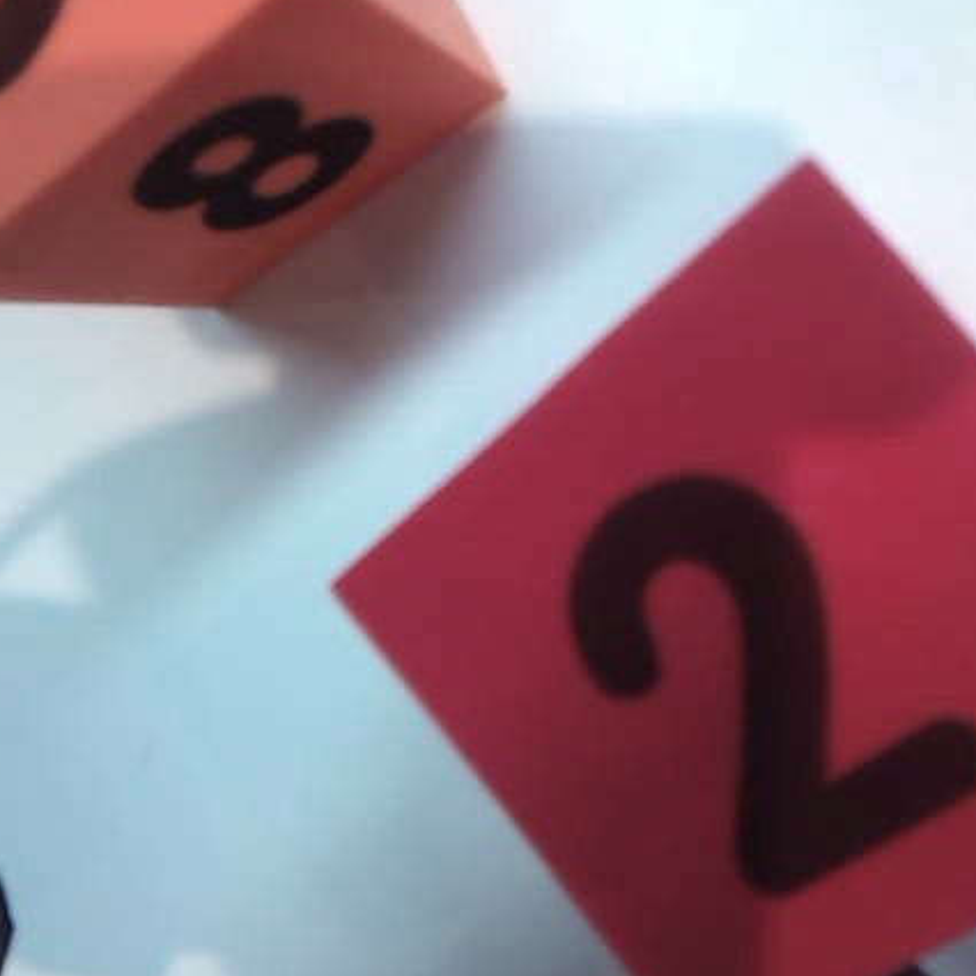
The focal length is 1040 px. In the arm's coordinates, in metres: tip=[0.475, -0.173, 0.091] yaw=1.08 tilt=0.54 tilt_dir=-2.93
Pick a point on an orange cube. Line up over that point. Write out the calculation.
Orange cube: pixel (56, 118)
Where the gripper would land: (551, 749)
Gap right in the image ≈ -0.027 m
Gap up in the image ≈ 0.068 m
Image right, in the arm's axes = (cos(yaw), sin(yaw)) = (cos(1.08), sin(1.08)) = (0.471, 0.882)
Image up, in the arm's axes = (-sin(yaw), cos(yaw)) = (-0.882, 0.471)
Move = gap right · image right + gap up · image up = -0.027 · (0.471, 0.882) + 0.068 · (-0.882, 0.471) = (-0.073, 0.008) m
Target = tip + move = (0.475, -0.173) + (-0.073, 0.008) = (0.402, -0.165) m
Length of the move = √((-0.073)² + 0.008²) = 0.073 m
Lined up already (within 0.02 m)? 0.073 ≥ 0.02, so no
